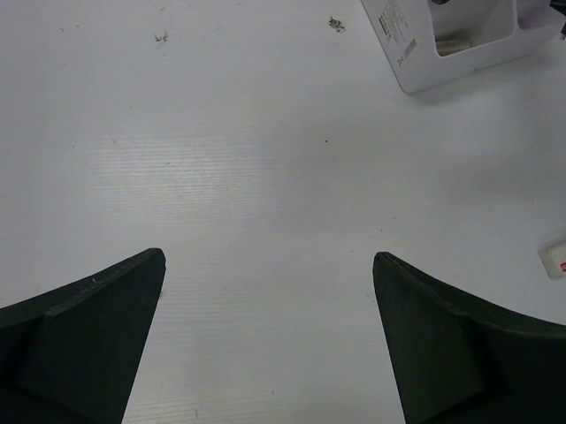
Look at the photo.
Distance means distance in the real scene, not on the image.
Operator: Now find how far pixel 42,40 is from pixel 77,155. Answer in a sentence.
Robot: The real-world distance between pixel 77,155 and pixel 42,40 is approximately 13.5cm.
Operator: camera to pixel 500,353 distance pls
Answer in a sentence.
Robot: The camera sees pixel 500,353 at a depth of 6.4cm.
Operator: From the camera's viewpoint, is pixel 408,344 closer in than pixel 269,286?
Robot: Yes
